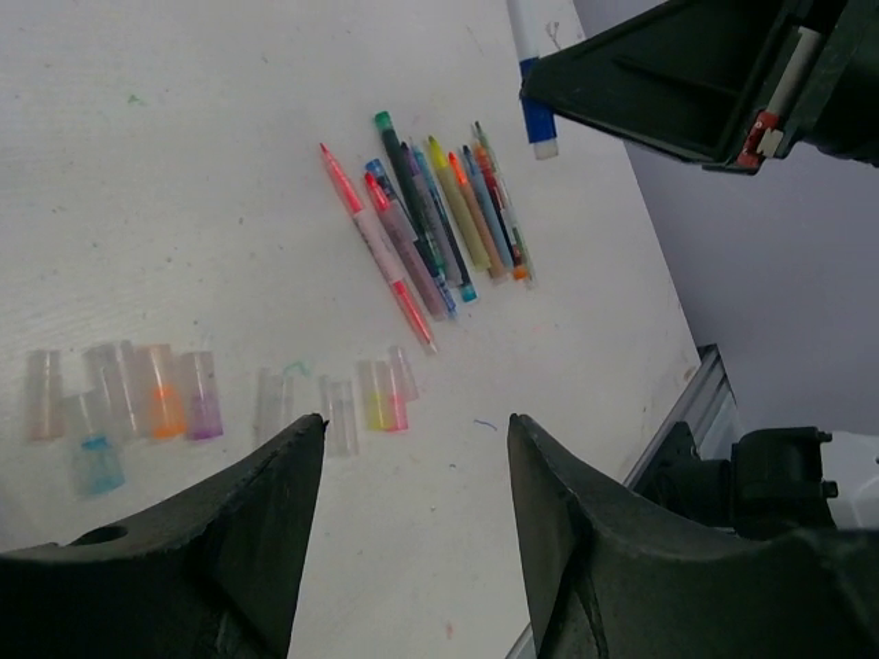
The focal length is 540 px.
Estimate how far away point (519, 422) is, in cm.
13.8
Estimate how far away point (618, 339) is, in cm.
55.0
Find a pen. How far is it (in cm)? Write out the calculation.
Position in the image: (367, 225)
Endpoints: (325, 146), (435, 350)
Size in pixels = √((435 - 325)² + (350 - 146)²) = 232 px
Actual size ≈ 14.2 cm
Depth = focal length × actual size / size in pixels = 540 × 14.2 / 232 = 33.1 cm
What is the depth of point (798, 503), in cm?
41.0
